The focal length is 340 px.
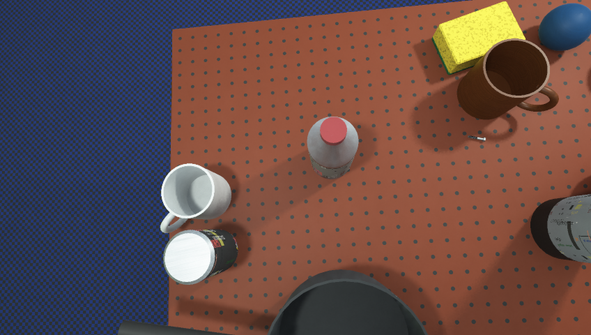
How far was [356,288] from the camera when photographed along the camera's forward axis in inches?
20.12

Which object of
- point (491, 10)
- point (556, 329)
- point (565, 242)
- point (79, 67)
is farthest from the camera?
point (79, 67)

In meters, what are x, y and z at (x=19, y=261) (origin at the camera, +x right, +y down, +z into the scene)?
(-1.159, 0.394, 1.449)

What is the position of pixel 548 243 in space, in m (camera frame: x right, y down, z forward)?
(0.349, 0.105, 0.474)

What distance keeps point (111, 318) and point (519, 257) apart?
145.4 cm

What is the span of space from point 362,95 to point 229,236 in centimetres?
30.8

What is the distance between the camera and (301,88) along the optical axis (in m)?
0.58

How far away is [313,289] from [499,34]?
18.65 inches

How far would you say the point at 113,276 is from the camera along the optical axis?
4.604ft

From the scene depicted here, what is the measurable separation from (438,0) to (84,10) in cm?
161.9

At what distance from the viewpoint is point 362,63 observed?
57.4 centimetres

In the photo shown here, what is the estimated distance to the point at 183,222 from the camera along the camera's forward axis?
53.1 cm

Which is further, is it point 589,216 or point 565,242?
point 565,242

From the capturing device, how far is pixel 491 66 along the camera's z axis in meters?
0.54

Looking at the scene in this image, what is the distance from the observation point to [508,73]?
530 millimetres

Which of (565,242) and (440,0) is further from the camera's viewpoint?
(440,0)

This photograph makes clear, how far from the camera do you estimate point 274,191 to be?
0.55 m

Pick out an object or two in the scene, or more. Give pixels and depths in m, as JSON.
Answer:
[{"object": "sponge", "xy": [474, 36], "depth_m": 0.522}, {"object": "bottle", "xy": [332, 146], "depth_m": 0.401}, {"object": "can", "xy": [199, 255], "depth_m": 0.422}, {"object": "ball", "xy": [565, 26], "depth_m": 0.494}]
